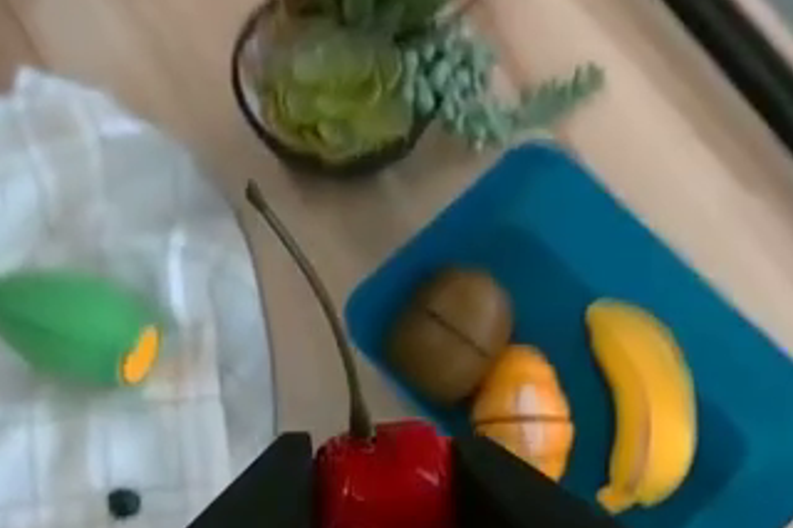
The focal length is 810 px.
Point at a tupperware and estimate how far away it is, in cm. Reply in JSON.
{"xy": [744, 449], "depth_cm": 37.9}
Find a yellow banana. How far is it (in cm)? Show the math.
Pixel: (643, 400)
Endpoints: (637, 308), (651, 503)
Apparent span = √((651 - 637)² + (503 - 308)²) = 196 px
True span ≈ 8.9 cm
Distance from the camera = focal length × true span / apparent span = 810 × 8.9 / 196 = 36.8 cm
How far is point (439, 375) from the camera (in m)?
0.357
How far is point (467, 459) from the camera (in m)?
0.095
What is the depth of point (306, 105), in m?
0.354
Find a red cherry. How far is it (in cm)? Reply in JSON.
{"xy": [377, 499], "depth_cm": 9.3}
